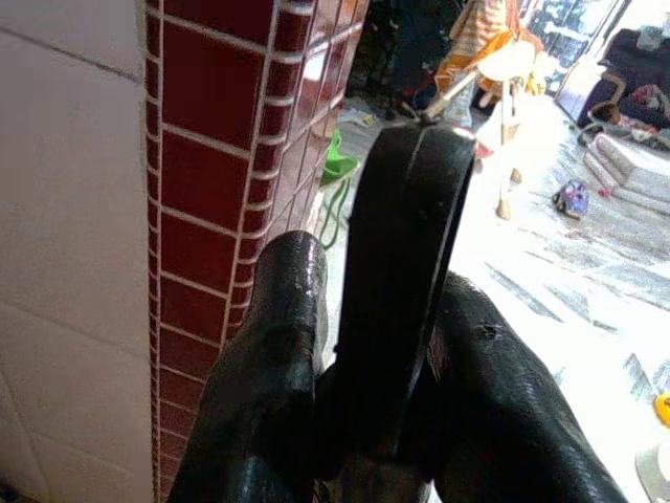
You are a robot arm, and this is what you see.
How far into the scene is the point at 310,255, counting from the camera? -> The estimated depth of the point at 310,255 from the camera is 0.088 m.
Which object lies further away from the lens, the point at 641,435 or the point at 180,89? -> Of the point at 641,435 and the point at 180,89, the more remote from the camera is the point at 641,435.
The point at 228,300: less than 0.36 m from camera? (Y/N) -> Y
what depth is the point at 68,190 at -> The point at 68,190 sits 0.249 m from the camera.
Which one is farther, camera-wise: the point at 354,424 or the point at 99,227? -> Of the point at 354,424 and the point at 99,227, the one with the larger depth is the point at 99,227.
